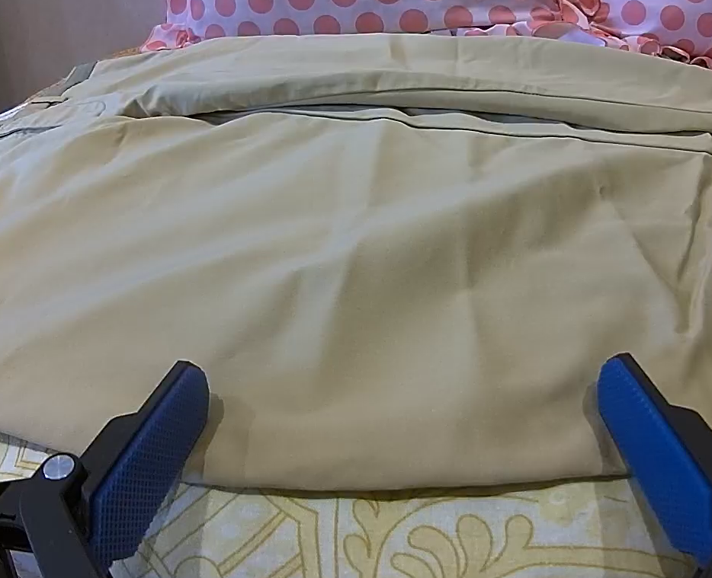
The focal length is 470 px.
- Camera distance of the spot at <573, 525>? Answer in centimeters. No need to be exact.
= 9
- Say the depth of the spot at <296, 552>. Answer in centimeters. No need to be exact.
= 9
- Can you tell if the spot at <574, 201> is closer to the camera than the spot at <367, 285>?
= no
- Say the depth of the spot at <539, 514>. Answer in centimeters. No need to be exact.
= 9
- Distance from the spot at <574, 201> to the spot at <587, 71>? Answer in centimeters. No need to be exact.
= 21
- What is the distance between the camera and the spot at <219, 268>? Answer in centimeters. No need to be exact.
= 15
